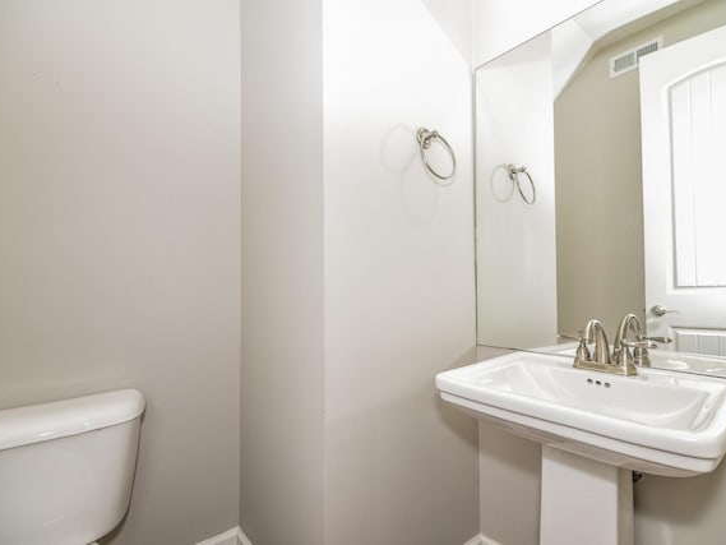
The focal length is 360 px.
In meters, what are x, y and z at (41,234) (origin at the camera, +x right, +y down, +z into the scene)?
(-0.96, -0.11, 1.10)

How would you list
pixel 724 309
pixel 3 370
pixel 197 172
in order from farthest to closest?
pixel 197 172
pixel 3 370
pixel 724 309

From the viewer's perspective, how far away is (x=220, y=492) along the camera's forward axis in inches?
55.0

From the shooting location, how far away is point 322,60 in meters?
0.97

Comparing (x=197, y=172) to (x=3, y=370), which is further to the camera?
(x=197, y=172)

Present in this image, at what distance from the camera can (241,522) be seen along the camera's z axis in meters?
1.42

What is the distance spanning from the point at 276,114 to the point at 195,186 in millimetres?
422

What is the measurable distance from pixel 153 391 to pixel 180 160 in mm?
826

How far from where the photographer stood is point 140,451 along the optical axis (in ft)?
4.06

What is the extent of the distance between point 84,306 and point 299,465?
83 centimetres

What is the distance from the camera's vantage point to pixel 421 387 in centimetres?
117

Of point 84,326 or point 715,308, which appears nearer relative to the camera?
point 715,308

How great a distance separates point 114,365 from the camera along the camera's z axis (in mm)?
1192

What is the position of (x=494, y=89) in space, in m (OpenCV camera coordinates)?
(0.50, -0.69, 1.35)

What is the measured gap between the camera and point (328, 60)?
97 cm

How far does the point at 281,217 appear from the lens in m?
1.17

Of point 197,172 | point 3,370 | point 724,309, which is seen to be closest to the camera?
point 724,309

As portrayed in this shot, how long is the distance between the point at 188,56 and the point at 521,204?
4.41 feet

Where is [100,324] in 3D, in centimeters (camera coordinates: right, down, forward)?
(-84, 17, 117)

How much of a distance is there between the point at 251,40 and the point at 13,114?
2.59 feet

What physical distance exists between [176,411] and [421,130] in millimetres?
1297

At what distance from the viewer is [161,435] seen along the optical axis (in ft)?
4.19
